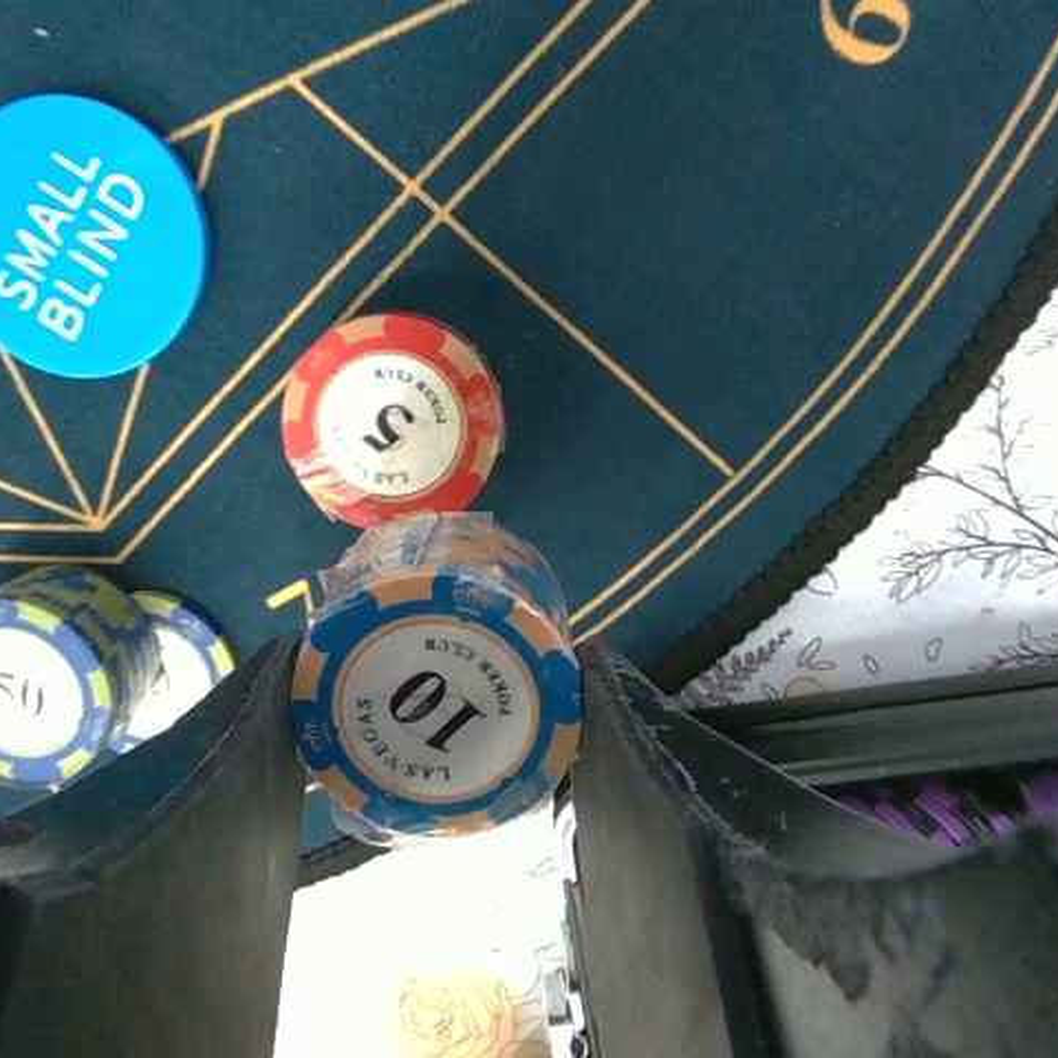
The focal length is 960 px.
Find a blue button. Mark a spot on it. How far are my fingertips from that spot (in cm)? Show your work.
Where the fingertips would meet: pixel (438, 657), depth ≈ 14.9 cm
Blue button: pixel (73, 221), depth ≈ 17.3 cm
Ahead = object depth − fingertip depth = 17.3 − 14.9 = 2.4 cm
Right of the fingertips ≈ -6.7 cm
Down from the fingertips ≈ -7.6 cm
Straight-line distance = √(ahead² + right² + down²) = √(2.4² + (-6.7)² + (-7.6)²) = 10.4 cm
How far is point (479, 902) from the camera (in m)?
0.226
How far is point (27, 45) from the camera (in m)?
0.169
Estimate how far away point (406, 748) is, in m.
0.132
